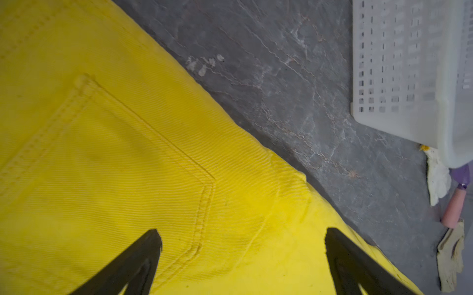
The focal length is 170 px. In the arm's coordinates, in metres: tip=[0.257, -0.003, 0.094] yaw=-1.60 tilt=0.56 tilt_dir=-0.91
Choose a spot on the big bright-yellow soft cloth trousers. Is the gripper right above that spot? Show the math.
Big bright-yellow soft cloth trousers: pixel (125, 155)
Where the gripper would land: (207, 195)
Offset right in the image ≈ -0.061 m
Offset up in the image ≈ 0.040 m
Image right, in the arm's axes = (cos(yaw), sin(yaw)) = (cos(-1.60), sin(-1.60)) = (-0.029, -1.000)
Image up, in the arm's axes = (-sin(yaw), cos(yaw)) = (1.000, -0.029)
Move = offset right × image right + offset up × image up = -0.061 × (-0.029, -1.000) + 0.040 × (1.000, -0.029) = (0.042, 0.060) m
Target = tip + move = (0.257, -0.003) + (0.042, 0.060) = (0.299, 0.057) m
Length of the move = √(0.042² + 0.060²) = 0.073 m
Lined up (within 0.02 m)? 0.073 ≥ 0.02, so no
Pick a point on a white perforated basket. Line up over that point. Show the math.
White perforated basket: pixel (413, 38)
Where the gripper would land: (207, 195)
Offset right in the image ≈ 0.178 m
Offset up in the image ≈ 0.134 m
Image right, in the arm's axes = (cos(yaw), sin(yaw)) = (cos(-1.60), sin(-1.60)) = (-0.029, -1.000)
Image up, in the arm's axes = (-sin(yaw), cos(yaw)) = (1.000, -0.029)
Move = offset right × image right + offset up × image up = 0.178 × (-0.029, -1.000) + 0.134 × (1.000, -0.029) = (0.129, -0.182) m
Target = tip + move = (0.257, -0.003) + (0.129, -0.182) = (0.386, -0.185) m
Length of the move = √(0.129² + (-0.182)²) = 0.223 m
Lined up before the move (within 0.02 m)? 0.223 ≥ 0.02, so no
